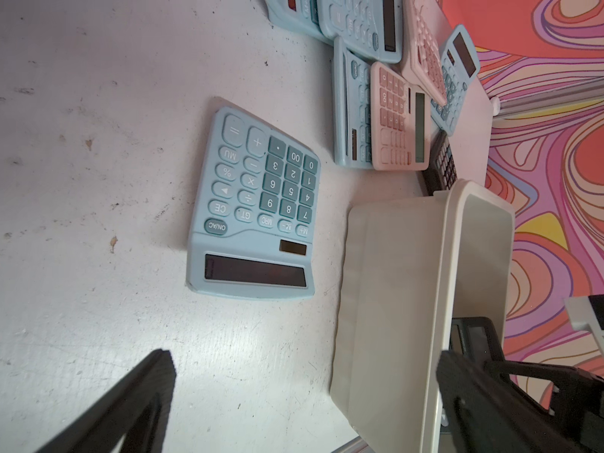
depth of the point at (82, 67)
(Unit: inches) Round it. 7
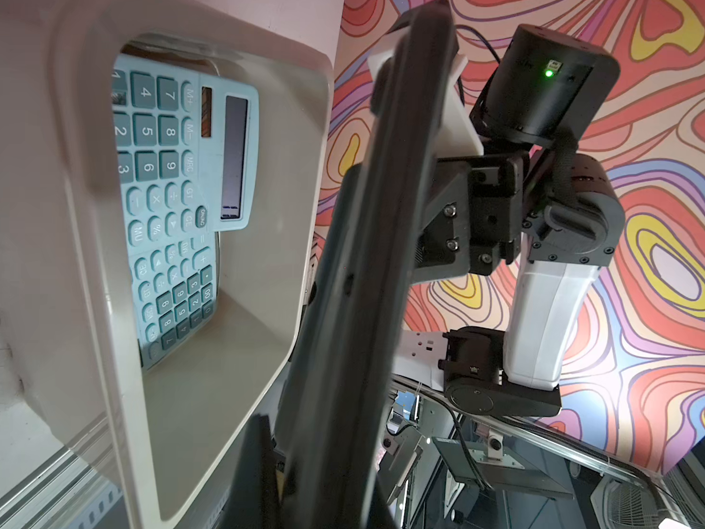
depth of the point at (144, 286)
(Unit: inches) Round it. 10
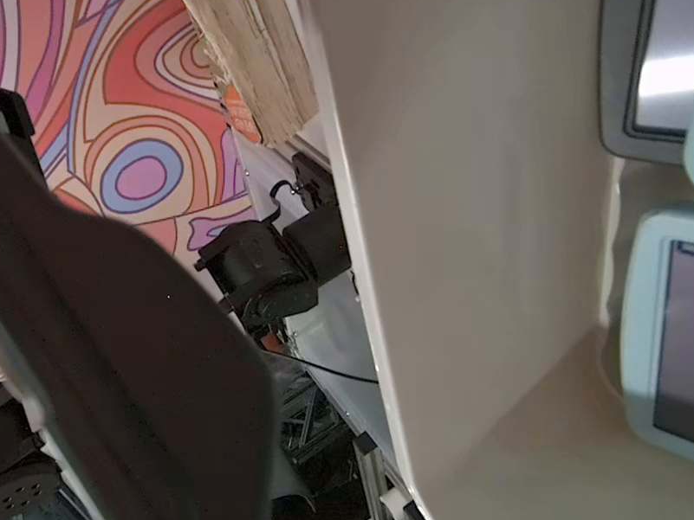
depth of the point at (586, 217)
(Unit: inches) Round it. 10
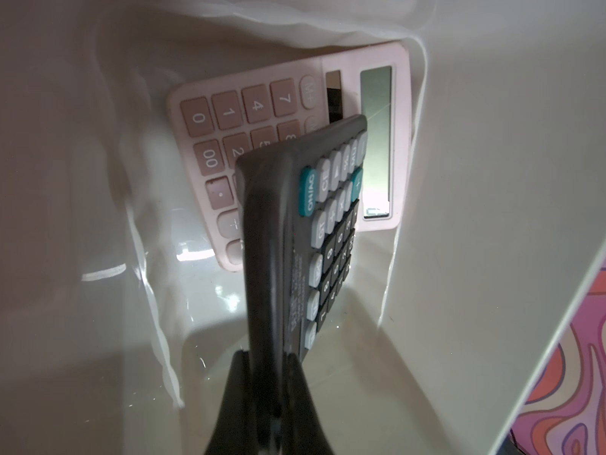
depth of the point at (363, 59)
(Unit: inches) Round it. 6
